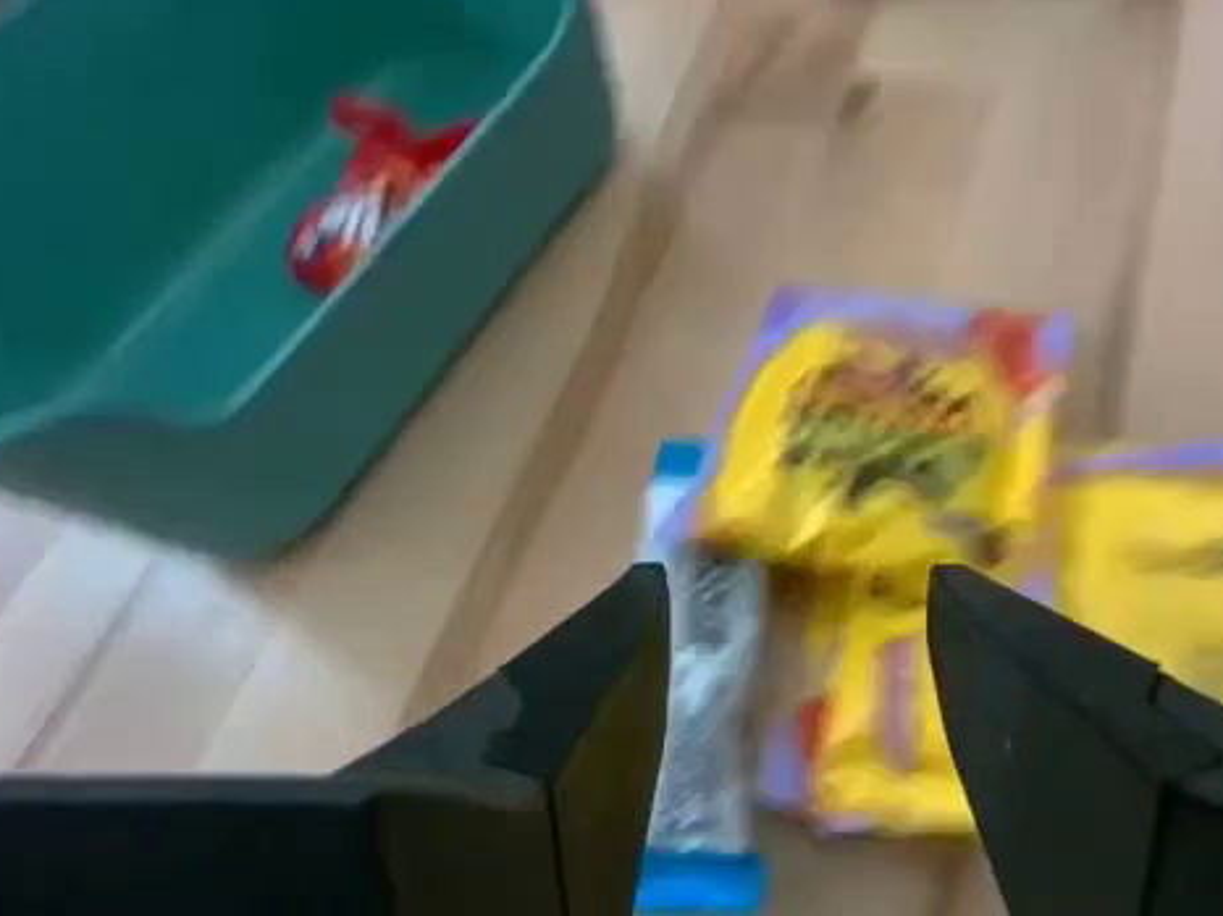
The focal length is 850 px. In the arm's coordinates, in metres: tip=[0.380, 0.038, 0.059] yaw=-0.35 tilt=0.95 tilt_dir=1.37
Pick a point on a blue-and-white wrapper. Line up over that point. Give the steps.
Blue-and-white wrapper: at (704, 717)
Going straight down, the gripper lands at: (842, 716)
Error right in the image ~ -0.026 m
Error up in the image ~ 0.001 m
Image right, in the arm's axes = (cos(yaw), sin(yaw)) = (cos(-0.35), sin(-0.35)) = (0.939, -0.343)
Image up, in the arm's axes = (-sin(yaw), cos(yaw)) = (0.343, 0.939)
Move = error right * image right + error up * image up = -0.026 * (0.939, -0.343) + 0.001 * (0.343, 0.939) = (-0.024, 0.010) m
New position = tip + move = (0.380, 0.038) + (-0.024, 0.010) = (0.356, 0.048) m
Length of the move = sqrt((-0.024)**2 + 0.010**2) = 0.026 m
Already lined up (within 0.02 m)? 0.026 >= 0.02, so no
